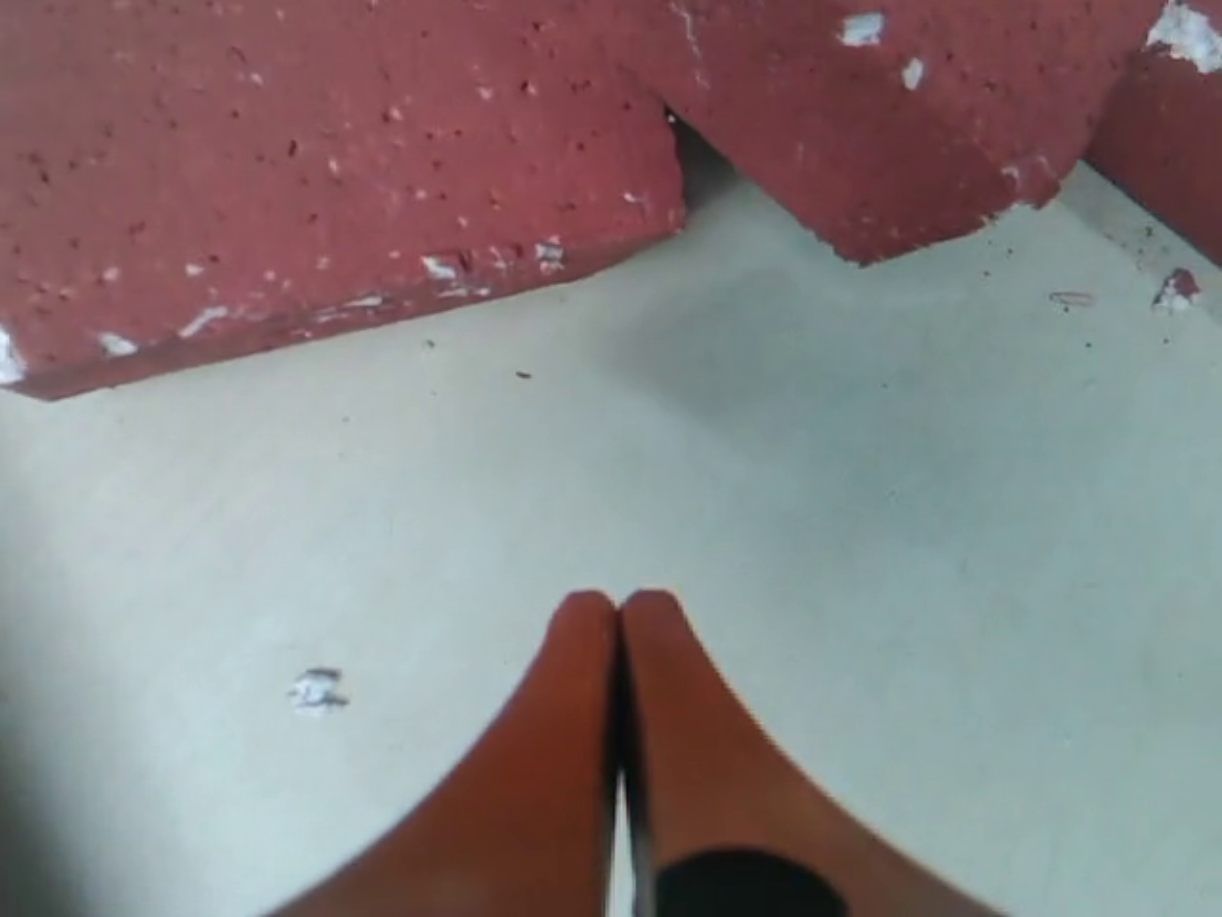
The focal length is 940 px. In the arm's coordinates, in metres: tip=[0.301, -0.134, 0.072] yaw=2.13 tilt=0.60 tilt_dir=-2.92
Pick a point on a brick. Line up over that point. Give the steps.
Brick: at (358, 209)
Where the gripper would land: (528, 643)
Offset right in the image ≈ -0.037 m
Offset up in the image ≈ 0.074 m
Image right, in the arm's axes = (cos(yaw), sin(yaw)) = (cos(2.13), sin(2.13)) = (-0.531, 0.848)
Image up, in the arm's axes = (-sin(yaw), cos(yaw)) = (-0.848, -0.531)
Move = offset right * image right + offset up * image up = -0.037 * (-0.531, 0.848) + 0.074 * (-0.848, -0.531) = (-0.043, -0.071) m
New position = tip + move = (0.301, -0.134) + (-0.043, -0.071) = (0.258, -0.205) m
Distance to move = sqrt((-0.043)^2 + (-0.071)^2) = 0.083 m
Lined up before the move (within 0.02 m)? 0.083 >= 0.02, so no
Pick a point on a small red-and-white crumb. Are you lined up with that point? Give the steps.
Small red-and-white crumb: at (1180, 291)
Where the gripper would land: (528, 643)
Offset right in the image ≈ 0.172 m
Offset up in the image ≈ 0.090 m
Image right, in the arm's axes = (cos(yaw), sin(yaw)) = (cos(2.13), sin(2.13)) = (-0.531, 0.848)
Image up, in the arm's axes = (-sin(yaw), cos(yaw)) = (-0.848, -0.531)
Move = offset right * image right + offset up * image up = 0.172 * (-0.531, 0.848) + 0.090 * (-0.848, -0.531) = (-0.168, 0.098) m
New position = tip + move = (0.301, -0.134) + (-0.168, 0.098) = (0.133, -0.036) m
Distance to move = sqrt((-0.168)^2 + 0.098^2) = 0.194 m
Lined up (within 0.02 m)? 0.194 >= 0.02, so no
